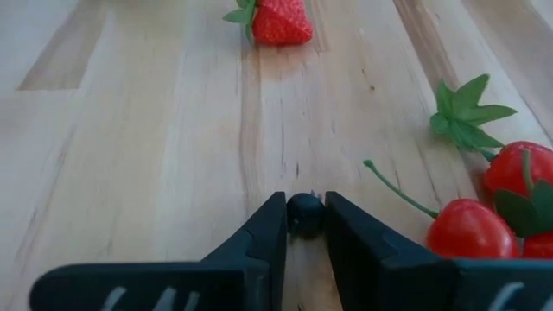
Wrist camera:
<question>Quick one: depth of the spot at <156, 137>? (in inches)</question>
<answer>It's 5.0 inches away.</answer>
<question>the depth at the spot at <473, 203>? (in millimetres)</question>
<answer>Estimated at 91 millimetres.</answer>
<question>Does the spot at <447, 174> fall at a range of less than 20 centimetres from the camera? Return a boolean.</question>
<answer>true</answer>
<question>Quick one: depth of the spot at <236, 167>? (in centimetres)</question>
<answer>Approximately 12.1 centimetres.</answer>
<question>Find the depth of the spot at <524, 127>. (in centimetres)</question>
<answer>Looks like 13.1 centimetres.</answer>
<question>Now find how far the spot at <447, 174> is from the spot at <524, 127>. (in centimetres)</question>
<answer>Around 5.0 centimetres, point to point.</answer>
